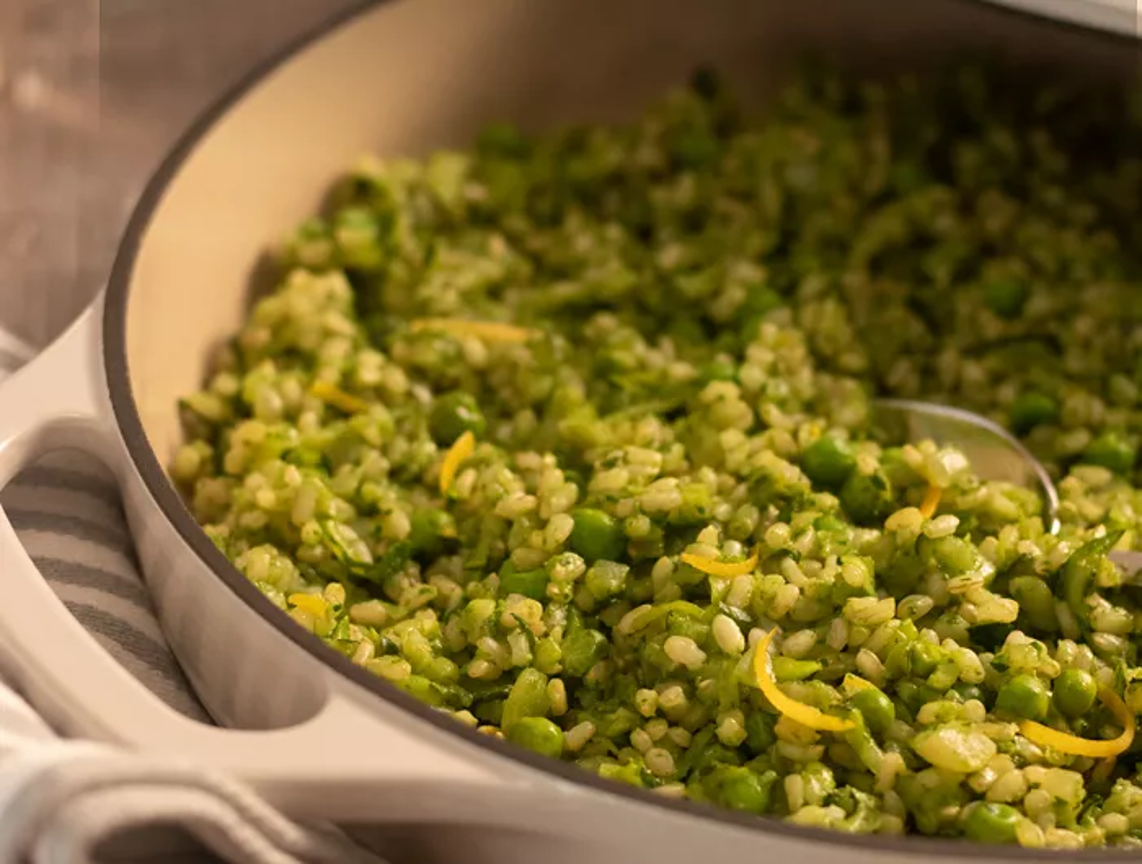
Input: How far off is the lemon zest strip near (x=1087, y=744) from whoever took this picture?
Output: I'd estimate 13.4 inches.
